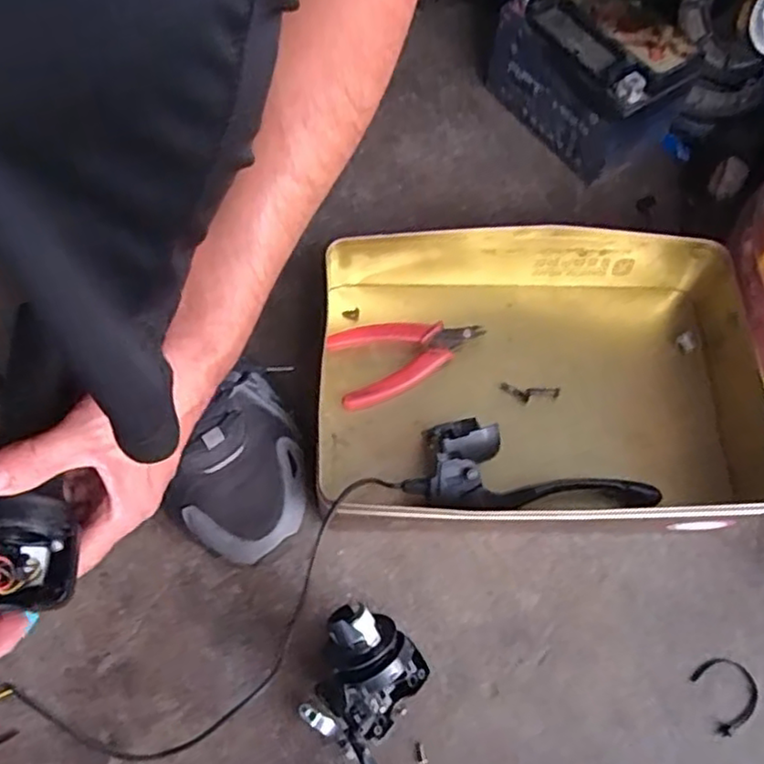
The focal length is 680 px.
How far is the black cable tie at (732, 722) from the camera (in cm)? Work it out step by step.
Edges: (708, 658), (742, 727)
Physical size ≈ 5.0 cm
Size in pixels = √((742 − 708)² + (727 − 658)²) = 77 px
Distance = focal length × physical size / size in pixels = 680 × 5.0 / 77 = 44.2 cm
